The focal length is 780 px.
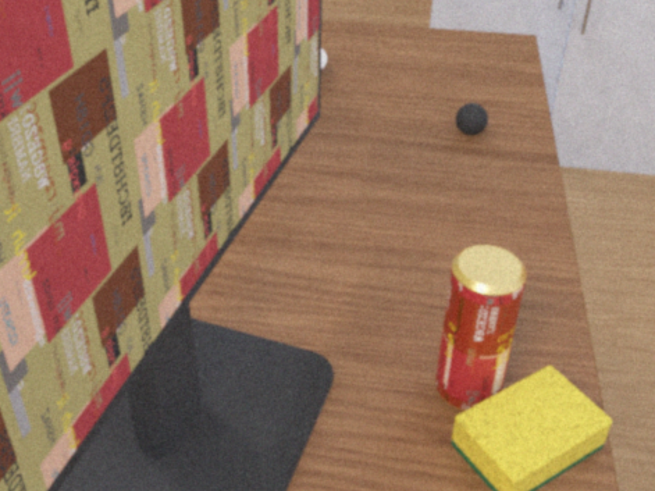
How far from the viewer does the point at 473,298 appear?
0.563m

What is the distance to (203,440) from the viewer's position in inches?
23.70

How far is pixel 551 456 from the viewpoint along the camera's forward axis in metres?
0.571

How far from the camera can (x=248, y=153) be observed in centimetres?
57.7

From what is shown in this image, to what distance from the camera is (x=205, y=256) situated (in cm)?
54.3

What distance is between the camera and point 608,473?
1.969 feet

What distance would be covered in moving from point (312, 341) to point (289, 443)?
4.50 inches

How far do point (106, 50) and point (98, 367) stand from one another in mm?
175

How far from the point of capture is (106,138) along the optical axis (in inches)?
15.20

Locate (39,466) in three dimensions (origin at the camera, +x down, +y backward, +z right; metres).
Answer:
(0.111, -0.401, -0.145)

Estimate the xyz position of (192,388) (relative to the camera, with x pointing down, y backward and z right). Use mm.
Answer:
(109, -606, -103)

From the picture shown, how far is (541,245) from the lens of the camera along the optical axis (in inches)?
31.64

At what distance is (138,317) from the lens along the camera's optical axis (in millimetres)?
467

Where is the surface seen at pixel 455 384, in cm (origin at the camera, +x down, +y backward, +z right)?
(10.7, -62.3, 9.9)
